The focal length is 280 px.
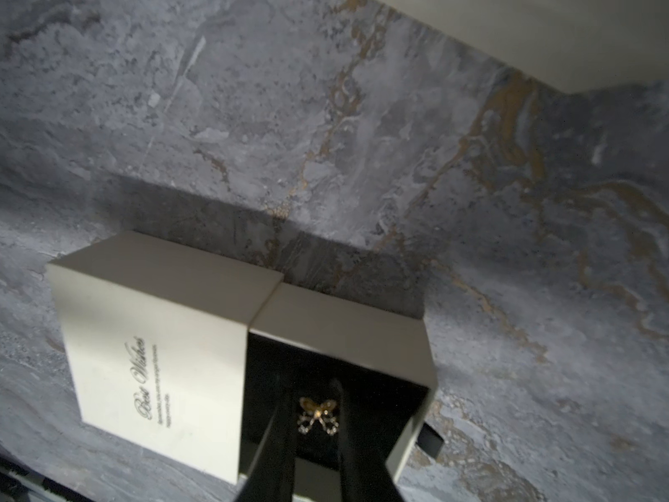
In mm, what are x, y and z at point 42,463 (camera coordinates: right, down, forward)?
(-255, 173, 235)

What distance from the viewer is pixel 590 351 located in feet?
0.355

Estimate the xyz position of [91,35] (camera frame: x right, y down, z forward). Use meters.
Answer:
(-0.093, -0.077, 0.101)

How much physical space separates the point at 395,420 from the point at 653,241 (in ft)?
0.315

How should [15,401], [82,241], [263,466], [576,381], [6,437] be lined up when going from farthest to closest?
[6,437] → [15,401] → [82,241] → [576,381] → [263,466]

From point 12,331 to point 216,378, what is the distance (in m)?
0.188

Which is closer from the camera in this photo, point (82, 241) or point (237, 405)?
point (237, 405)

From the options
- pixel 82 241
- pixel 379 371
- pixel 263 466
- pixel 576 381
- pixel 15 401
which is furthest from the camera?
pixel 15 401

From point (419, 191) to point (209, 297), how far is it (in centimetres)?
8.2

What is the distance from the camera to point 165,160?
113 millimetres

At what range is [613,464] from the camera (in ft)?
0.404

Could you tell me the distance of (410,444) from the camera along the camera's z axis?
0.097m

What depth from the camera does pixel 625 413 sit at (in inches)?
4.50

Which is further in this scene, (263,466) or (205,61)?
(205,61)

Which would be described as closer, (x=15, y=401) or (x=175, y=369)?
(x=175, y=369)

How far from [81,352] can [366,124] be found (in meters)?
0.138

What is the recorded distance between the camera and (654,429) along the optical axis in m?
0.114

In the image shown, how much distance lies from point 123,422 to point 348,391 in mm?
106

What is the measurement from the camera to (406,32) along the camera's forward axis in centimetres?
8.4

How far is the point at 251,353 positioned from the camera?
0.094 metres

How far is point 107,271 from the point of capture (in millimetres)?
98

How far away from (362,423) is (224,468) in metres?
0.078

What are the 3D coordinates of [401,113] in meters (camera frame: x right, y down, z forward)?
(0.021, -0.042, 0.092)
